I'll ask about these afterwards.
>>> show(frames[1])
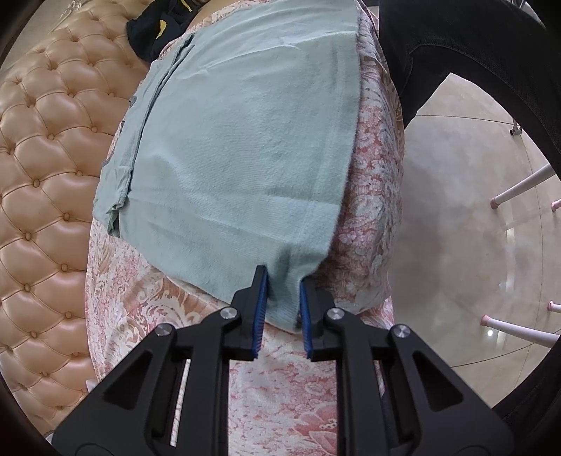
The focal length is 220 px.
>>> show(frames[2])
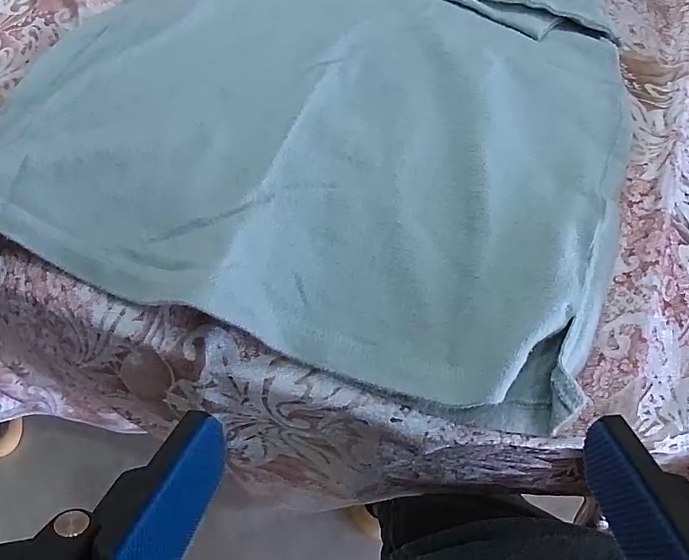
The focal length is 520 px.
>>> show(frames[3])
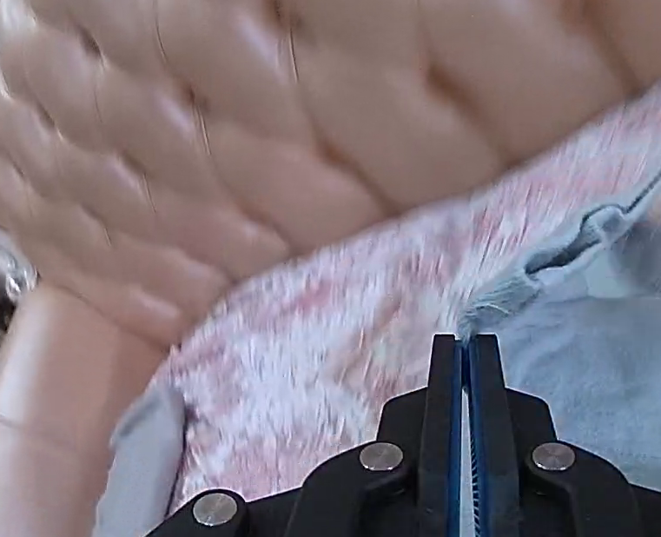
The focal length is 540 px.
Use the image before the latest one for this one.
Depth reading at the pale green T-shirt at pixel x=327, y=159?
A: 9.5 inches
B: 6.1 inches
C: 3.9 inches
A: 9.5 inches

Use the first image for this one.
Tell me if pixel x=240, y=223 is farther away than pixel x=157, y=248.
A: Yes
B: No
B: No

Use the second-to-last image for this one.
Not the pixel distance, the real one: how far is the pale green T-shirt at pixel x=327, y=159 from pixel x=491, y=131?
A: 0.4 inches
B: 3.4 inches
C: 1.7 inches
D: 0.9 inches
B: 3.4 inches

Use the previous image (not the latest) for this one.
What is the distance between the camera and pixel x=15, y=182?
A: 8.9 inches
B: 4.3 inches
A: 8.9 inches

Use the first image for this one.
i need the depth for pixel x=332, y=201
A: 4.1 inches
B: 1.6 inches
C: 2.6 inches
A: 4.1 inches

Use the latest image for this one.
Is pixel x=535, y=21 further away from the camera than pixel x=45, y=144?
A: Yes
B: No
B: No

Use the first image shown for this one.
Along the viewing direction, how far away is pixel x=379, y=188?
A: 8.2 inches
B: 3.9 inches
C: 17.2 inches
B: 3.9 inches

